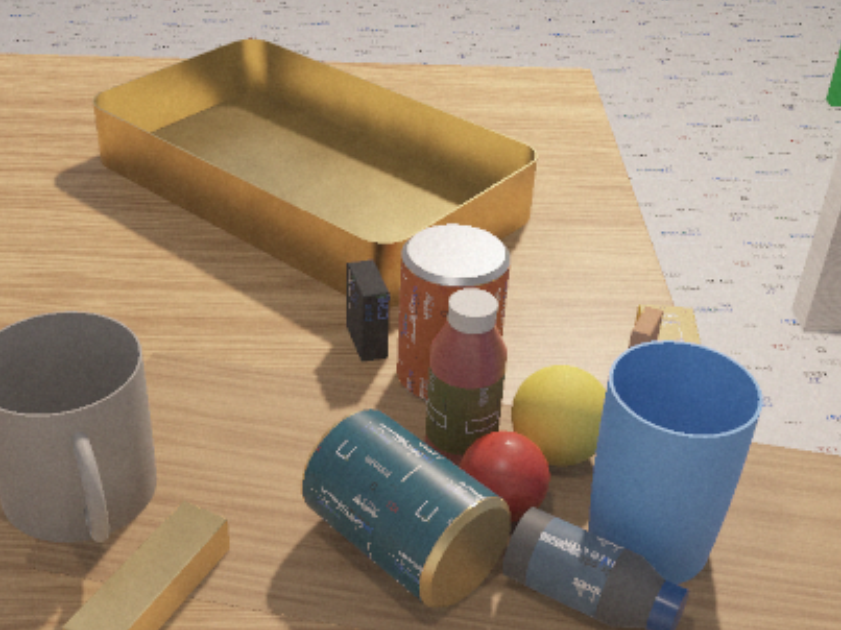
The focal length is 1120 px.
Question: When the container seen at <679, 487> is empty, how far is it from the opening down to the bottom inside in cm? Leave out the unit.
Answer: 11.9

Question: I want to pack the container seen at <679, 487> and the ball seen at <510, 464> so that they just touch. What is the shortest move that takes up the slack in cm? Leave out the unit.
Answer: 2.6

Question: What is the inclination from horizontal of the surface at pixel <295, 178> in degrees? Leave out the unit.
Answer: 0

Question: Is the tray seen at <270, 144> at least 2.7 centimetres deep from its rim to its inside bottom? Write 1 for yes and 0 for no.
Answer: 1

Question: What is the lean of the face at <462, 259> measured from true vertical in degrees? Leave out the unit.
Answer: 90

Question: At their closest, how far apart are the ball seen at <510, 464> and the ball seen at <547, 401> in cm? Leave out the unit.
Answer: 0.7

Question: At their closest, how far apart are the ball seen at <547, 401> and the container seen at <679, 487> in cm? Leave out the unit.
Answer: 1.9

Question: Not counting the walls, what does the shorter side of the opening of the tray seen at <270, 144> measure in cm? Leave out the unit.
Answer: 21.4

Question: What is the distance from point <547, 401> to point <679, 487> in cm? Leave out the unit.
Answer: 12.2

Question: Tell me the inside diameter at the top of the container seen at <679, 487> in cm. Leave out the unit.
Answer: 8.1

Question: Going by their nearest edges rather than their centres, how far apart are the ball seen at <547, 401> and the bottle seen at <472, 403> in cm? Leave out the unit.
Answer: 0.7

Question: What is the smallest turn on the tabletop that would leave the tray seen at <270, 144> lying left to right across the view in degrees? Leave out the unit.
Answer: 40

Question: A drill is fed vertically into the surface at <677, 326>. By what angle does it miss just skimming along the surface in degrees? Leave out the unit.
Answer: 90

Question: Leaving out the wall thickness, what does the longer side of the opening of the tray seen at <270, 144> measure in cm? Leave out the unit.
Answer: 37.1

